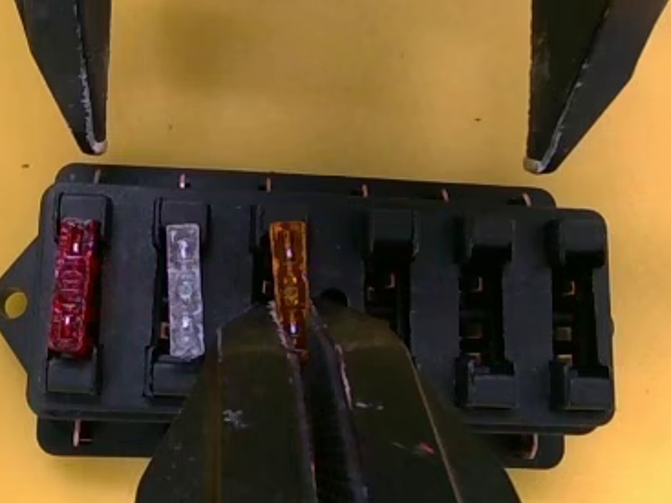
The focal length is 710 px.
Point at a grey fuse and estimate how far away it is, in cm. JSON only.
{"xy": [185, 300], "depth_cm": 10.1}
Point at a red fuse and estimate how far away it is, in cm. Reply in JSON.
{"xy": [75, 264], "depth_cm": 10.1}
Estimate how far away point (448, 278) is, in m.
0.110
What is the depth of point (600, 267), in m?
0.112
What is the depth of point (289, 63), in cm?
14.1
